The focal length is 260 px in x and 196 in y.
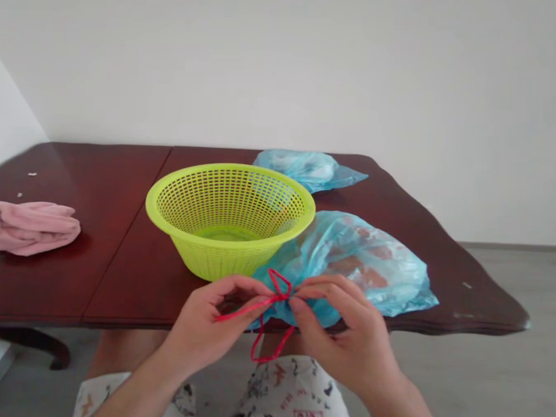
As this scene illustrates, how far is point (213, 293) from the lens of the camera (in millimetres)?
289

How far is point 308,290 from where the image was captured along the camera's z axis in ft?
1.00

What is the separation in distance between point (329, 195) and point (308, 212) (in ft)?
1.71

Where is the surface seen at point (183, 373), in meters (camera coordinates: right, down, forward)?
(-0.096, 0.224, 0.251)

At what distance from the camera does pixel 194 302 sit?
0.28m

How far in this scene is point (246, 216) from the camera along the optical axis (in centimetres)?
38.9

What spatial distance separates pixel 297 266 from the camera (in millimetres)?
367

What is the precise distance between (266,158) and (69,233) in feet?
1.75

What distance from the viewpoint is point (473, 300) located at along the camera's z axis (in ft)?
1.92

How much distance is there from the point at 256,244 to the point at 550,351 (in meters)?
1.78

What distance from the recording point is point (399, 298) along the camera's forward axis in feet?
1.38

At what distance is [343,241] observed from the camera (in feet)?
1.44

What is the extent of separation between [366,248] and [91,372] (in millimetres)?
646

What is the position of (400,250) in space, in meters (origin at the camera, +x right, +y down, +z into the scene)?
(0.189, 0.089, 0.449)

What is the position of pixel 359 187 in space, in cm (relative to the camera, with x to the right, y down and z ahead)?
(26.4, -9.6, 91.5)

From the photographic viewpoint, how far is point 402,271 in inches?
16.68

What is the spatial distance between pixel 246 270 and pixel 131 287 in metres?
0.24
